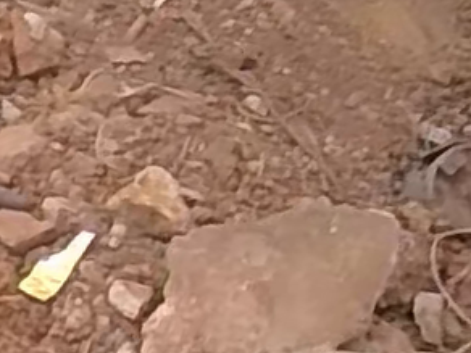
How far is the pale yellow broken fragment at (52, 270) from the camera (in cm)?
62.8
